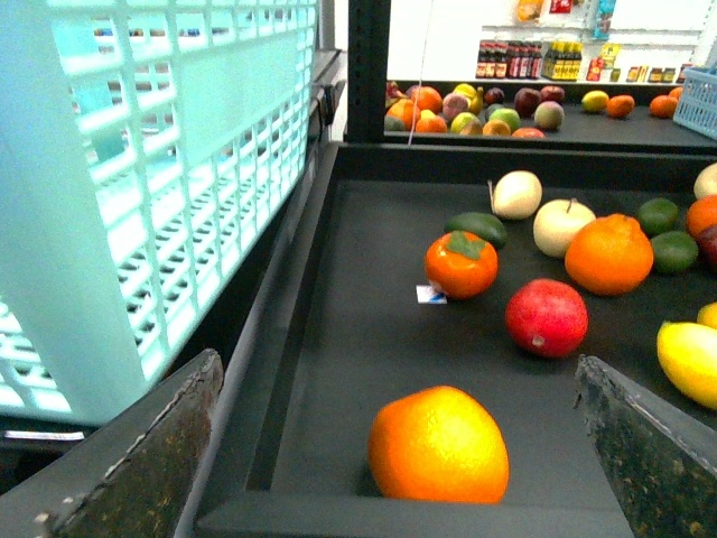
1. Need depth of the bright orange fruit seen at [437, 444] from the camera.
31cm
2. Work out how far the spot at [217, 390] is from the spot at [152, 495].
3cm
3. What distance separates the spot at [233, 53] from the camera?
27cm
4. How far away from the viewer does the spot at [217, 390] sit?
10cm
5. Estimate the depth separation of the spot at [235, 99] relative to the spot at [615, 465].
20cm
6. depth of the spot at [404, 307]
58cm
